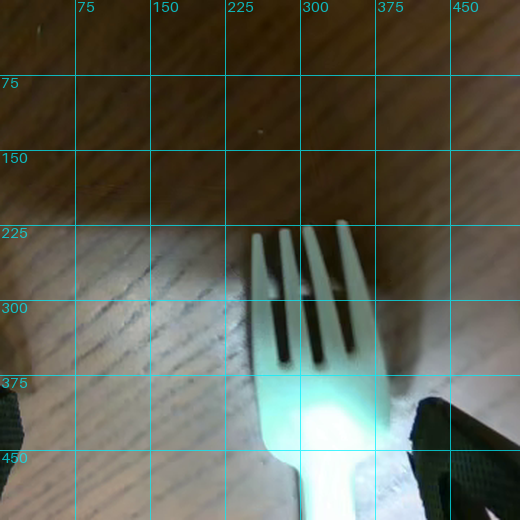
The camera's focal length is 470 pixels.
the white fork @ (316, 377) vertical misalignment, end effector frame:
up: 15 mm
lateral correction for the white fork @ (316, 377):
right
